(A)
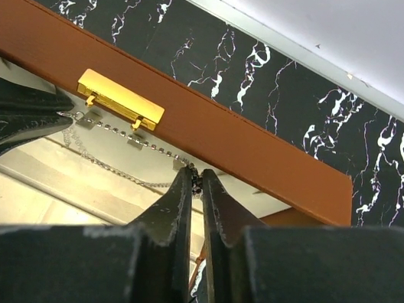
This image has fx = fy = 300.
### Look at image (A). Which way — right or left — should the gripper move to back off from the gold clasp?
Right

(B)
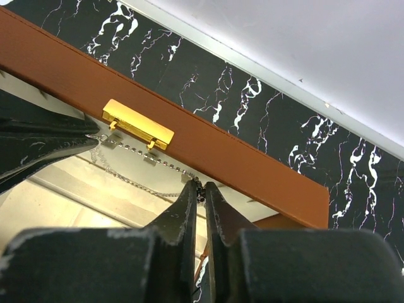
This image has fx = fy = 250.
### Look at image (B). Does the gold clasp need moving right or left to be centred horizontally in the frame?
Right

